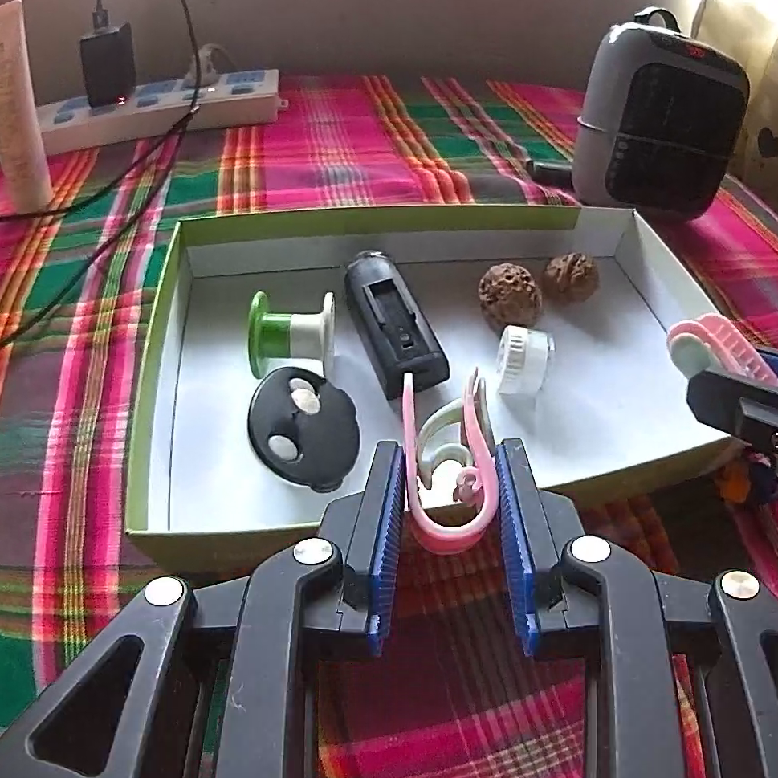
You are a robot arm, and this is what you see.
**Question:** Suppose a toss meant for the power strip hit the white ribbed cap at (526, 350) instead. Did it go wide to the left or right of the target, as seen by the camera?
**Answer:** right

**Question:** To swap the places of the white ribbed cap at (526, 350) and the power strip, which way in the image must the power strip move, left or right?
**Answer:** right

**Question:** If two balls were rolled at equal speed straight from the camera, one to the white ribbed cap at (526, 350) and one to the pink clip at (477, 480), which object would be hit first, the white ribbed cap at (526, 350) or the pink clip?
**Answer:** the pink clip

